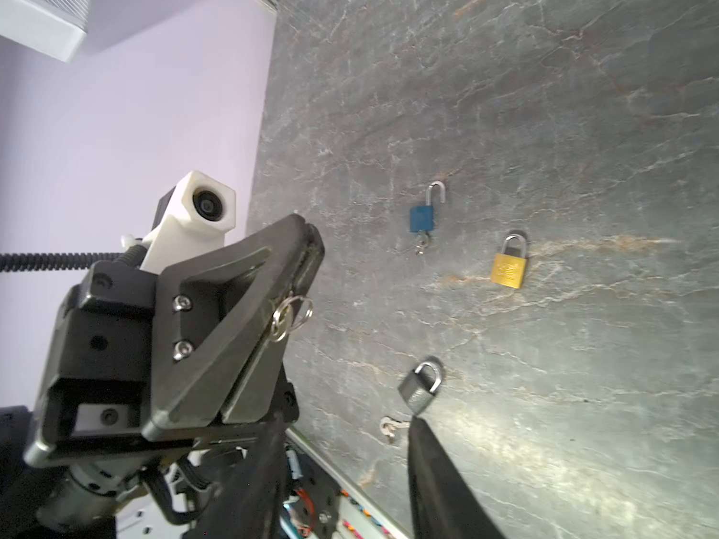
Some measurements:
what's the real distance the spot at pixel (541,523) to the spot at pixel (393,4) Looks like 53.0 cm.
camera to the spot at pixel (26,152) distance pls About 43.0 cm from the camera.
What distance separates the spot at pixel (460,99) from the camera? Roughly 33.0 cm from the viewpoint.
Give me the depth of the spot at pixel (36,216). 44.7 cm, roughly.
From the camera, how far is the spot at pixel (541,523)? 26.6 cm.
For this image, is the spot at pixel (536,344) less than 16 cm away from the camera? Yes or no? No.
